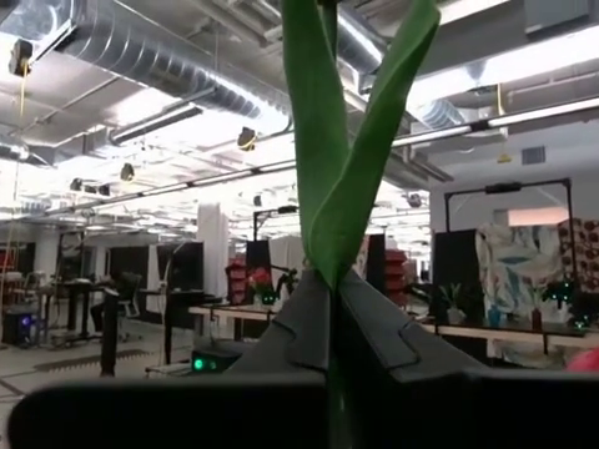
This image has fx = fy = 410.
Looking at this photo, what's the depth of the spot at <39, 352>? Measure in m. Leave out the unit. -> 5.02
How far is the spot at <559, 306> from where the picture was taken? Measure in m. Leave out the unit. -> 2.69
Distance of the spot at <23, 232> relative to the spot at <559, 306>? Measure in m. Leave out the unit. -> 6.04
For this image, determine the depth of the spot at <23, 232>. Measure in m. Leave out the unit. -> 5.28
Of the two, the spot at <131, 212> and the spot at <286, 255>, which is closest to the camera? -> spot at <286, 255>
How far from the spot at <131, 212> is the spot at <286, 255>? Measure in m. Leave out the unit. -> 2.50
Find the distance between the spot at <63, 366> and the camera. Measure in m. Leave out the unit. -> 4.55
